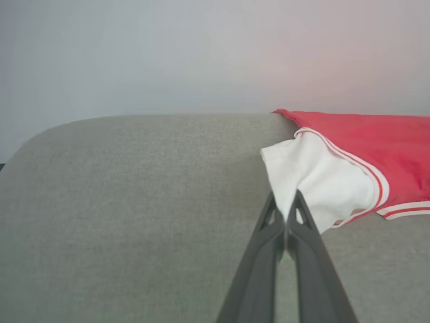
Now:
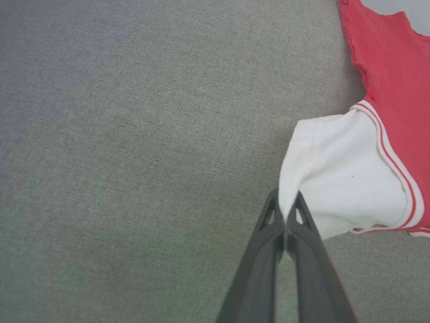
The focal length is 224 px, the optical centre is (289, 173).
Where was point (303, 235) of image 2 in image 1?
on the gripper
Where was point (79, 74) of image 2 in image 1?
out of view
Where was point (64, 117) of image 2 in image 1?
out of view
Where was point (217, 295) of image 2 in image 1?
out of view
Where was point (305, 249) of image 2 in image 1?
on the gripper
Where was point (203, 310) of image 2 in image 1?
out of view
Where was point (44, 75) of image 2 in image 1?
out of view
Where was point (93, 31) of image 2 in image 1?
out of view
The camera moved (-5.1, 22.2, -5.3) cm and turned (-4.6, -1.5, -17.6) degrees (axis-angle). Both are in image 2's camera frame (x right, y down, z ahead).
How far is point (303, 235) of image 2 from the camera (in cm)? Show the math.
Match in image 1: it moves with the camera, so can't triangulate
Estimated depth ≈ 7.4 cm
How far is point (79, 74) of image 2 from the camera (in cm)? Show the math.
Match in image 1: out of view, so can't triangulate
Estimated depth ≈ 18.2 cm
